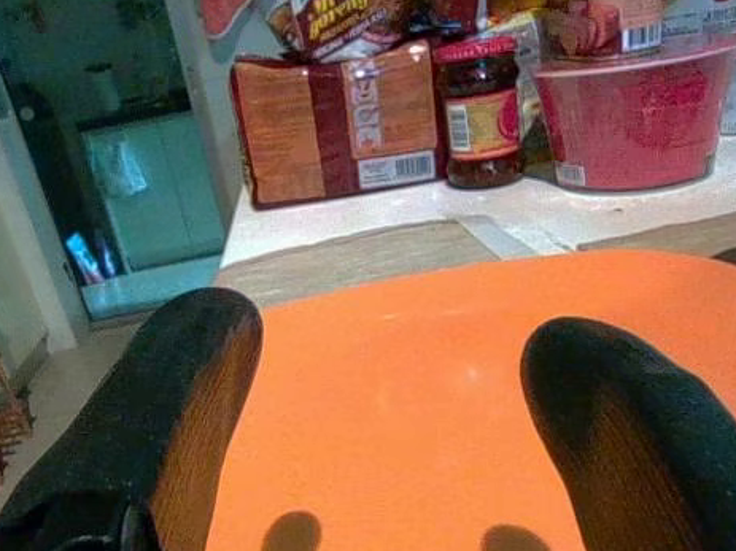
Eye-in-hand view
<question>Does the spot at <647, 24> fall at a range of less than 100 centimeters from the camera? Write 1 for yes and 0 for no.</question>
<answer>1</answer>
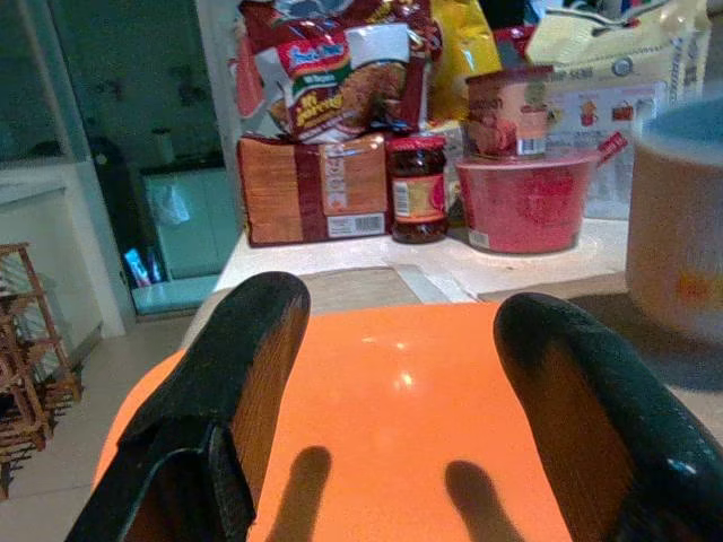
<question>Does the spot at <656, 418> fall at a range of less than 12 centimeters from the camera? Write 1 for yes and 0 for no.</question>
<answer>1</answer>
